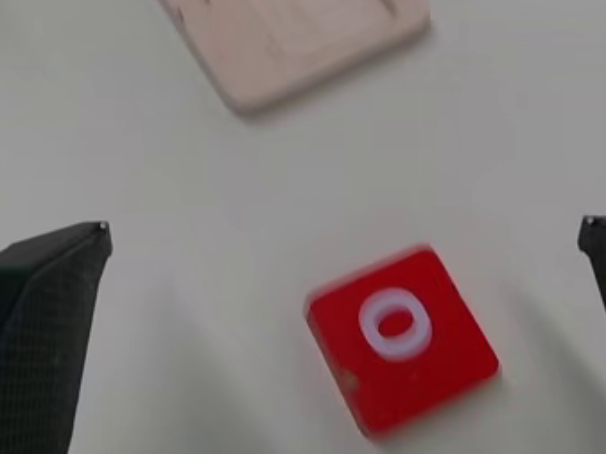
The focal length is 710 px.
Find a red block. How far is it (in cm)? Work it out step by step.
Pixel: (404, 347)
Opposite edges: (366, 269), (435, 407)
Size in the image = sqrt((435 - 366)^2 + (407 - 269)^2) = 154 px
Actual size ≈ 3.2 cm
Distance = focal length * actual size / size in the image = 710 * 3.2 / 154 = 14.8 cm
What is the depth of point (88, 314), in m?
0.099
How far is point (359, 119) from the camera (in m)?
0.184
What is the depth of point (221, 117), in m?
0.182
